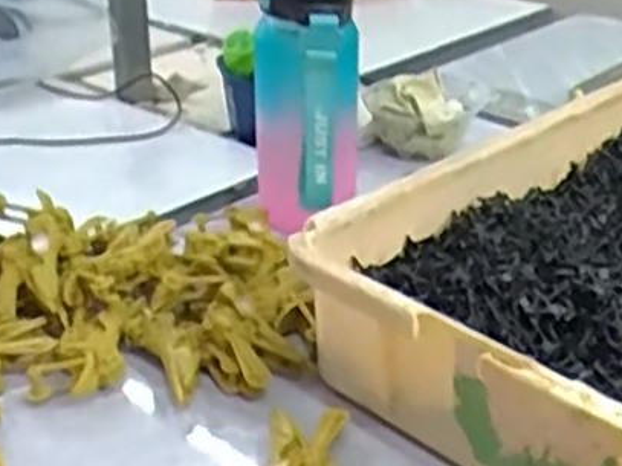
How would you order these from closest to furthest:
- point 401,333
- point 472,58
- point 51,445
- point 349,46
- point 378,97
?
point 401,333, point 51,445, point 349,46, point 378,97, point 472,58

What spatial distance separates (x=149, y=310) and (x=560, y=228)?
0.273 meters

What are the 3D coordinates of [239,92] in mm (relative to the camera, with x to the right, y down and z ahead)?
(-70, -137, 963)

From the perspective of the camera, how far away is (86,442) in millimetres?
571

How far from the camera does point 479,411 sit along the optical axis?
505 mm

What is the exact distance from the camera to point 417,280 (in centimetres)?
60.2

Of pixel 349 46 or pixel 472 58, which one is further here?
pixel 472 58

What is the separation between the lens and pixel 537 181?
72.6 centimetres

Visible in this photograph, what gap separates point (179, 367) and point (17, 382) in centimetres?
10.3

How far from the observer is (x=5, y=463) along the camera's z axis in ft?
1.785

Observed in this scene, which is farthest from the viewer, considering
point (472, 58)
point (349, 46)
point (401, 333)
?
point (472, 58)

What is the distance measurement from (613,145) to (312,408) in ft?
1.156

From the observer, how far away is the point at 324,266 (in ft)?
1.778

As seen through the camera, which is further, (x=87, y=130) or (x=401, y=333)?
(x=87, y=130)

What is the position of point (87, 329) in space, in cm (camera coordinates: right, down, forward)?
(-14.2, 6.1, 63.0)

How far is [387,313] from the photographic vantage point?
20.33 inches

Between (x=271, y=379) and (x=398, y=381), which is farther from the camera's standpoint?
(x=271, y=379)

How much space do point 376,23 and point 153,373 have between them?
77.0 centimetres

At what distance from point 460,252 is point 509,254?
33 millimetres

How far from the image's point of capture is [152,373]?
0.618 m

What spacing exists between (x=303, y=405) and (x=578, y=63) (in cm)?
71.1

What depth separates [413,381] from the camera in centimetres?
53.2

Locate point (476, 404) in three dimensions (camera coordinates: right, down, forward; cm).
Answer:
(8.4, 8.8, 50.4)
